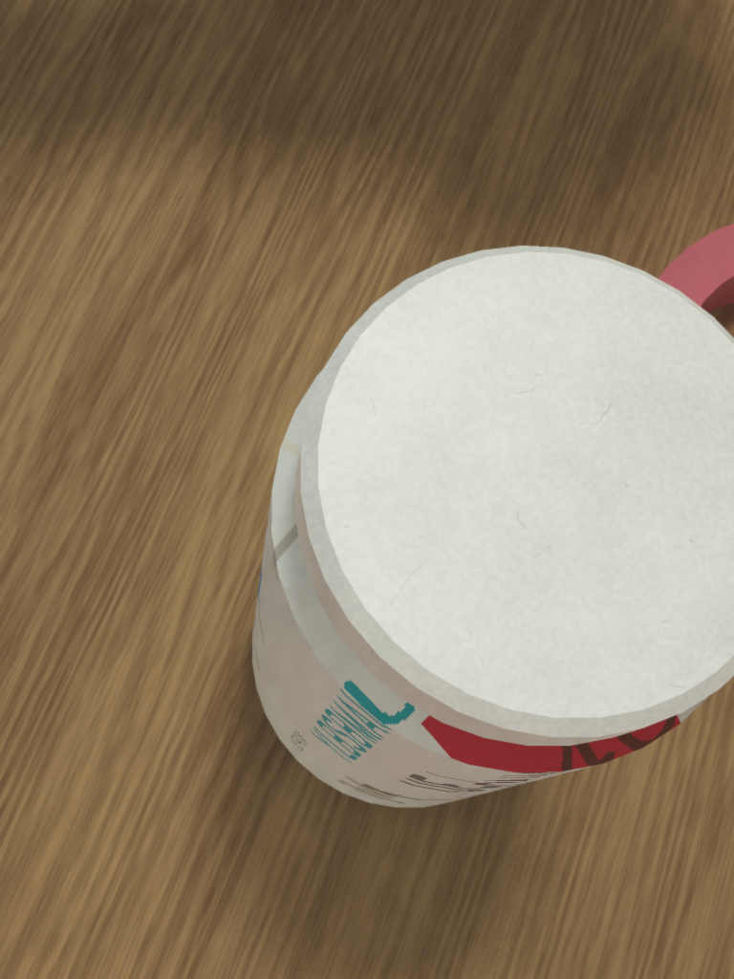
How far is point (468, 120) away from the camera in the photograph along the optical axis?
319 mm

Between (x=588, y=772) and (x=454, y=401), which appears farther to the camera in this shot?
(x=588, y=772)

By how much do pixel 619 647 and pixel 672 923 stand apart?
150 mm

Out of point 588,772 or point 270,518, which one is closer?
point 270,518

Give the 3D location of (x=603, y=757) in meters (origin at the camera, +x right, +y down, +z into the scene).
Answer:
(0.031, 0.035, 0.155)

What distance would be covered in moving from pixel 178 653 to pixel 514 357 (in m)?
0.144

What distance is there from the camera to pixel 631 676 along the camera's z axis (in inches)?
5.47

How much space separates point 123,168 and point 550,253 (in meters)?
0.179

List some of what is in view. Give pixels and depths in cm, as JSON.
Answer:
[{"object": "jar", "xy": [501, 530], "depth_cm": 14.3}]

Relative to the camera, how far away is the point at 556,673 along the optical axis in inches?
5.44

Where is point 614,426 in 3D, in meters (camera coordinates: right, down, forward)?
(0.031, -0.008, 0.148)

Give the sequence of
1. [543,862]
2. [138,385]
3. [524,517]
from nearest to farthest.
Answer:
[524,517] < [543,862] < [138,385]

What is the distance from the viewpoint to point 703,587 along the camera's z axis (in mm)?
143

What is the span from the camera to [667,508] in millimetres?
146

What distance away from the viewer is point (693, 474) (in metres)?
0.148

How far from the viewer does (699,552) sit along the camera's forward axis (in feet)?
0.475

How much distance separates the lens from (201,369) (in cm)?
28.9

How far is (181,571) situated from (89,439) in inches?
1.53
